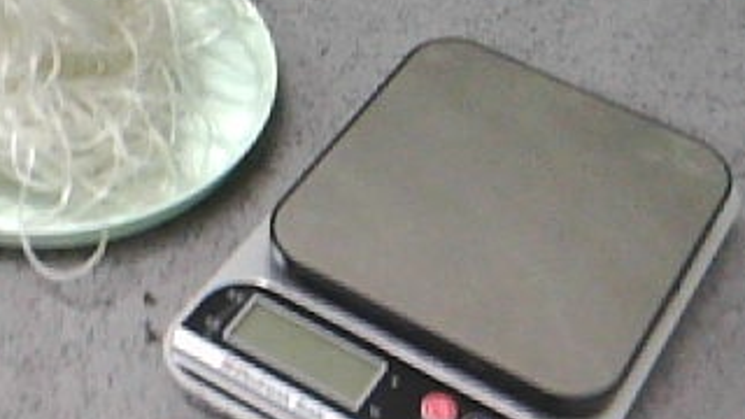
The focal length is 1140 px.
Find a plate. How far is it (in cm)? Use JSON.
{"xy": [236, 64], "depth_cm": 48.6}
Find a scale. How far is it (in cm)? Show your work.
Location: (443, 324)
Edges: (298, 184), (641, 381)
Apparent size = √((641 − 298)² + (381 − 184)²) = 396 px
Physical size ≈ 13.9 cm
Distance from the camera = focal length × physical size / apparent size = 1140 × 13.9 / 396 = 40.0 cm
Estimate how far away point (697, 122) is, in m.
0.51
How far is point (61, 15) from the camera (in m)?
0.41
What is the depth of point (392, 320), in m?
0.39
